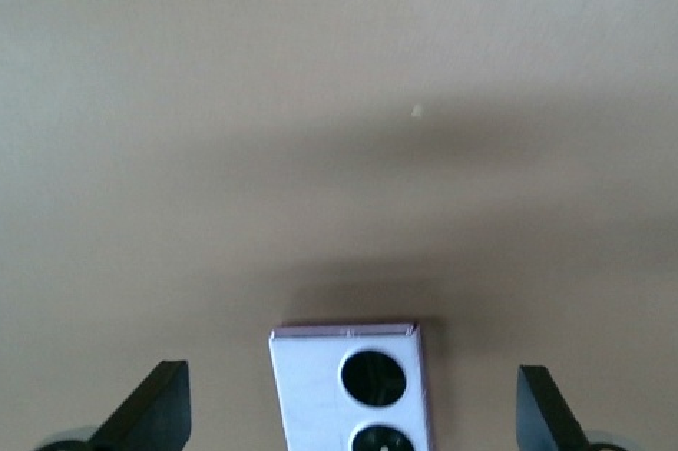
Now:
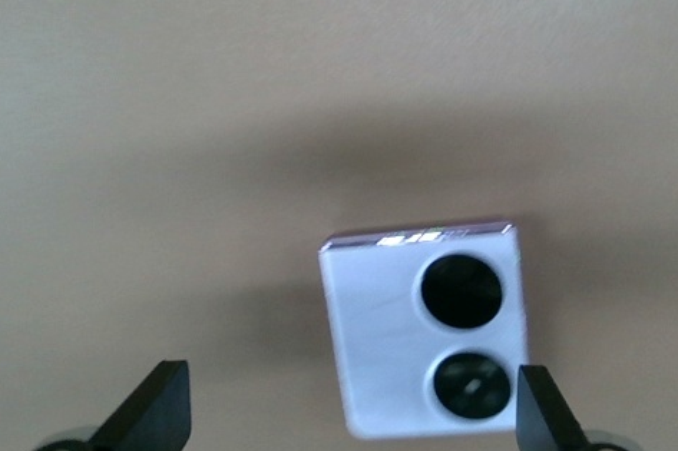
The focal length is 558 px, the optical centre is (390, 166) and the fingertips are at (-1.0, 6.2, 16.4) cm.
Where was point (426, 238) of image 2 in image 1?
[347, 335]
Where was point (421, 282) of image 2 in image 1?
[342, 369]
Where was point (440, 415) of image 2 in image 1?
out of view
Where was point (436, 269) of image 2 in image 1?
[354, 360]
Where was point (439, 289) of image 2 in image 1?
[357, 374]
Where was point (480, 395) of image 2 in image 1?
out of view
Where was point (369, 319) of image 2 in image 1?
[304, 394]
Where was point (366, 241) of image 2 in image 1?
[302, 334]
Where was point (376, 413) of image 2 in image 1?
out of view
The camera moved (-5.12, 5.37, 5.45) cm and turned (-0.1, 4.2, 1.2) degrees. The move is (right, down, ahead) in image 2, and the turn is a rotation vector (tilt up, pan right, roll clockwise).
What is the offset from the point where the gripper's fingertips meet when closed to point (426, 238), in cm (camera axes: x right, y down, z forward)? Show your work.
In image 1: (347, 335)
Lens distortion: small
Corrected for the turn = (347, 335) rotated by (0.1, -4.2, -1.2) degrees = (309, 337)
Parallax in x = 309 - 426 = -117 px
Pixels from centre = 309 - 390 = -81 px
Depth = (focal length · move right - pixels from centre · move ahead) / parallax = (558 · (-5.12) - (-81) · 5.45) / (-117) = (-2856.96 - (-441.45)) / (-117) = -2415.51 / (-117) = 20.6 cm
Right of the camera = (x - centre x) · depth / focal length = (426 - 390) · 20.6 / 558 = 1.3 cm
Down from the camera = (y - centre y) · depth / focal length = (238 - 166) · 20.6 / 558 = 2.7 cm
Offset = (right, down, depth) - fingertips = (1.3, 2.7, 20.6) - (-1.0, 6.2, 16.4) = (2.3, -3.5, 4.2) cm
Would closing now pinch that exact spot? no
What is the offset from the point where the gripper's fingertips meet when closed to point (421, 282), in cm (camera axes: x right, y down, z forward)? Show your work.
In image 1: (342, 369)
Lens distortion: small
Corrected for the turn = (342, 369) rotated by (0.1, -4.2, -1.2) degrees = (305, 371)
Parallax in x = 305 - 421 = -116 px
Pixels from centre = 305 - 390 = -85 px
Depth = (focal length · move right - pixels from centre · move ahead) / parallax = (558 · (-5.12) - (-85) · 5.45) / (-116) = (-2856.96 - (-463.25)) / (-116) = -2393.71 / (-116) = 20.6 cm
Right of the camera = (x - centre x) · depth / focal length = (421 - 390) · 20.6 / 558 = 1.1 cm
Down from the camera = (y - centre y) · depth / focal length = (282 - 166) · 20.6 / 558 = 4.3 cm
Offset = (right, down, depth) - fingertips = (1.1, 4.3, 20.6) - (-1.0, 6.2, 16.4) = (2.1, -1.9, 4.2) cm
Would closing now pinch that exact spot? no
